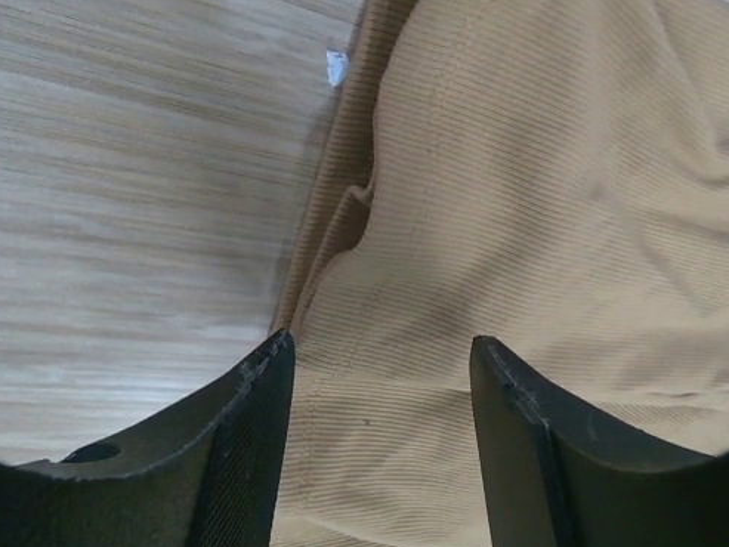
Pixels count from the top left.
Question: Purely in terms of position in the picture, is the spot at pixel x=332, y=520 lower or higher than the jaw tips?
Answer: lower

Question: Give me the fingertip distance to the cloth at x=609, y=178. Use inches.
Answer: 3.2 inches

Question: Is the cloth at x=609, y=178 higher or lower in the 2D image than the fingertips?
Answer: higher

